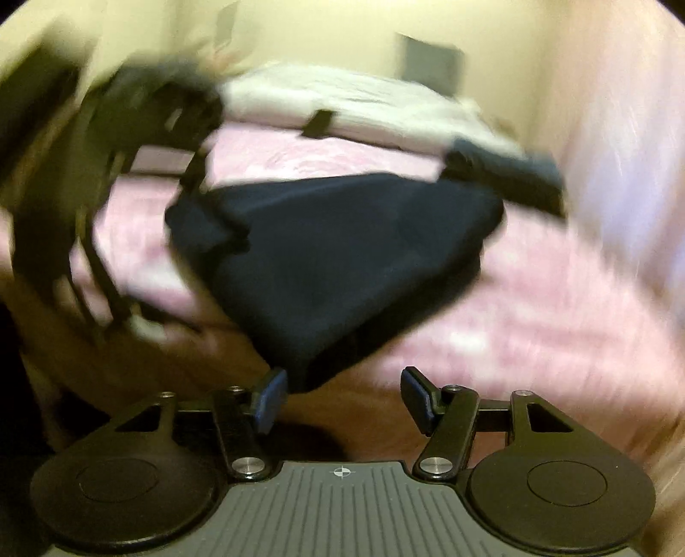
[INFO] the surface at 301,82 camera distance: 127.0 cm
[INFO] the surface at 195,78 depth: 67.7 cm
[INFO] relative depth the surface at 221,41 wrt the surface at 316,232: 130.6 cm
